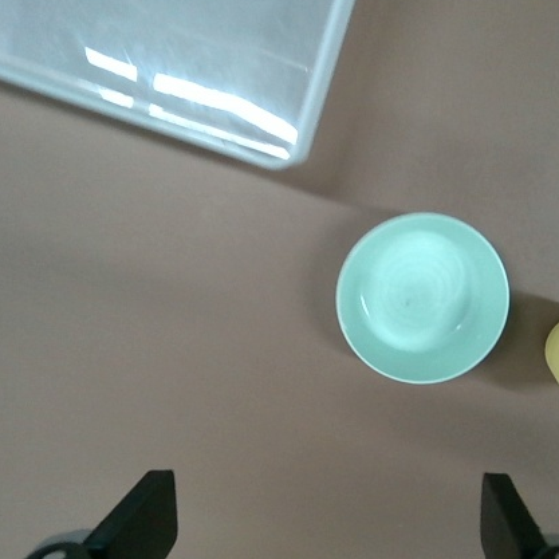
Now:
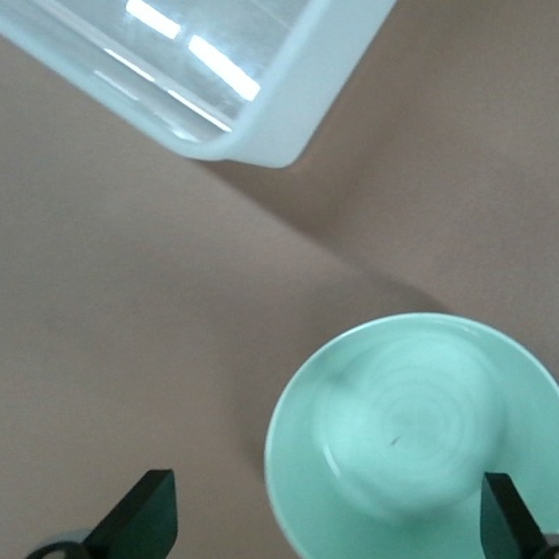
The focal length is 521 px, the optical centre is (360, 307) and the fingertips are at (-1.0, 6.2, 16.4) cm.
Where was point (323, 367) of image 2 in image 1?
[355, 270]
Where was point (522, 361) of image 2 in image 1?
[465, 232]
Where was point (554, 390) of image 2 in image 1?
[486, 245]
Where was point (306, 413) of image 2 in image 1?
[353, 300]
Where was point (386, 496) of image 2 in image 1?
[411, 337]
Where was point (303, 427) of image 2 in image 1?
[354, 308]
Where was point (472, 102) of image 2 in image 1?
[400, 93]
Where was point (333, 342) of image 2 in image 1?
[355, 253]
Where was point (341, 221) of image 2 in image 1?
[342, 184]
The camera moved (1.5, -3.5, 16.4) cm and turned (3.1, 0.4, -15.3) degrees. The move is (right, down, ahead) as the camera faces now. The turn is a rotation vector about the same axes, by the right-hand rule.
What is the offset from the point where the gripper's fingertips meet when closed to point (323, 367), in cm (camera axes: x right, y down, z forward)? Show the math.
Same point in image 1: (355, 270)
Lens distortion: small
Corrected for the turn = (355, 270) rotated by (-3.1, -0.4, 15.3) degrees = (358, 297)
Parallax in y = 297 - 367 = -70 px
Pixels from centre = 297 - 307 = -10 px
Depth = (focal length * move down - pixels from centre * move ahead) / parallax = (521 * (-3.5) - (-10) * 16.4) / (-70) = (-1823.5 - (-164)) / (-70) = -1659.5 / (-70) = 23.7 cm
Right of the camera = (x - centre x) * depth / focal length = (323 - 360) * 23.7 / 521 = -1.7 cm
Down from the camera = (y - centre y) * depth / focal length = (367 - 307) * 23.7 / 521 = 2.7 cm
From the fingertips = (right, down, depth) - fingertips = (-1.7, 2.7, 23.7) - (-1.0, 6.2, 16.4) = (-0.7, -3.5, 7.3) cm
Between the fingers? no
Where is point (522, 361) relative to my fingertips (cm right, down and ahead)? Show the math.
Same point in image 1: (465, 232)
Lens distortion: small
Corrected for the turn = (465, 232) rotated by (-3.1, -0.4, 15.3) degrees = (473, 290)
Parallax in y = 290 - 361 = -71 px
Pixels from centre = 290 - 307 = -17 px
Depth = (focal length * move down - pixels from centre * move ahead) / parallax = (521 * (-3.5) - (-17) * 16.4) / (-71) = (-1823.5 - (-278.8)) / (-71) = -1544.7 / (-71) = 21.8 cm
Right of the camera = (x - centre x) * depth / focal length = (522 - 360) * 21.8 / 521 = 6.8 cm
Down from the camera = (y - centre y) * depth / focal length = (361 - 307) * 21.8 / 521 = 2.3 cm
From the fingertips = (right, down, depth) - fingertips = (6.8, 2.3, 21.8) - (-1.0, 6.2, 16.4) = (7.8, -3.9, 5.4) cm
Between the fingers? no
